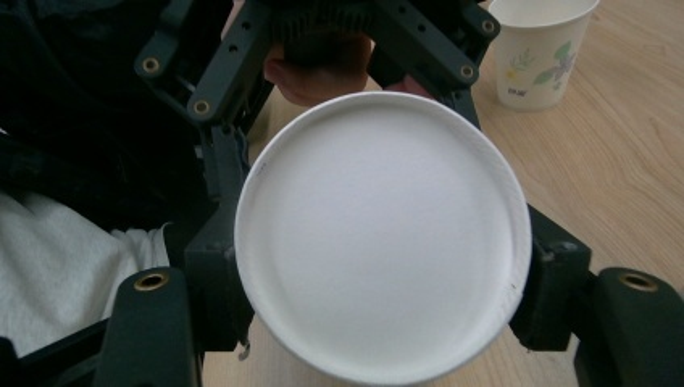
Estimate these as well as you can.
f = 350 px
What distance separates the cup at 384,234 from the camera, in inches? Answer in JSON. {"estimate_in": 2.8}
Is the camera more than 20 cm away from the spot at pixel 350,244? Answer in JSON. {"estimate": false}
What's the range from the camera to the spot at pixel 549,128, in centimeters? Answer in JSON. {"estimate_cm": 28.2}
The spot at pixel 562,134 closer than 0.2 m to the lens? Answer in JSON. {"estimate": false}
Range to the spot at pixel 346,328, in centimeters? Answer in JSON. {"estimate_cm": 6.9}
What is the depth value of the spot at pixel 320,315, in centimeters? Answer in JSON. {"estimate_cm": 6.9}
